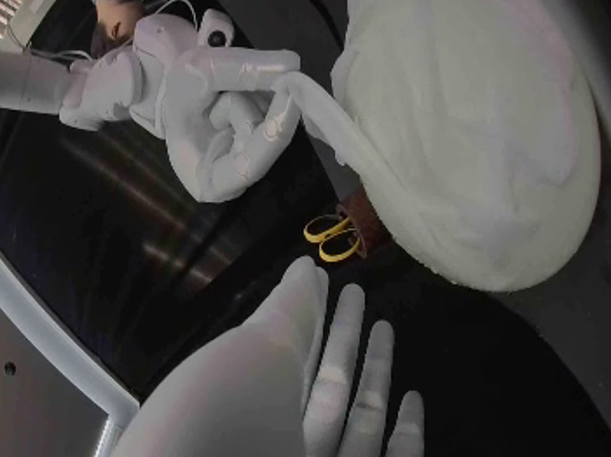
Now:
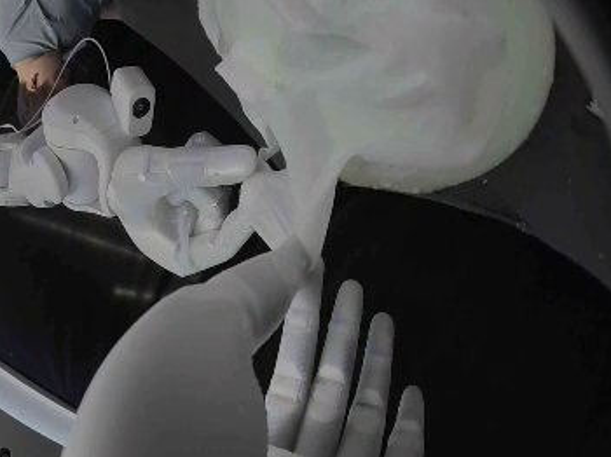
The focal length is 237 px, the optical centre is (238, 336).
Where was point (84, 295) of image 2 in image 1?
[118, 242]
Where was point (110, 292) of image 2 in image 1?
[140, 247]
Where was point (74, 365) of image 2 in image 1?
[93, 305]
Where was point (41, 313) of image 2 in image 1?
[72, 245]
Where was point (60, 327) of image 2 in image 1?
[88, 264]
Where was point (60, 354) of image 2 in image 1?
[82, 291]
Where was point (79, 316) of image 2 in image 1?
[108, 260]
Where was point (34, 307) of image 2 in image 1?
[66, 238]
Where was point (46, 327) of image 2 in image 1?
[74, 260]
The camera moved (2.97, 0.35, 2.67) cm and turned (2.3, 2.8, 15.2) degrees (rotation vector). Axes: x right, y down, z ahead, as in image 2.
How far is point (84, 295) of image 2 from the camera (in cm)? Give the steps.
Same point in image 1: (118, 242)
Lens distortion: too large to triangulate
Depth by eye ≈ 104.3 cm
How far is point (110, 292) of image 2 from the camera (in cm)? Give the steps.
Same point in image 1: (140, 247)
Lens distortion: too large to triangulate
Depth by eye ≈ 107.8 cm
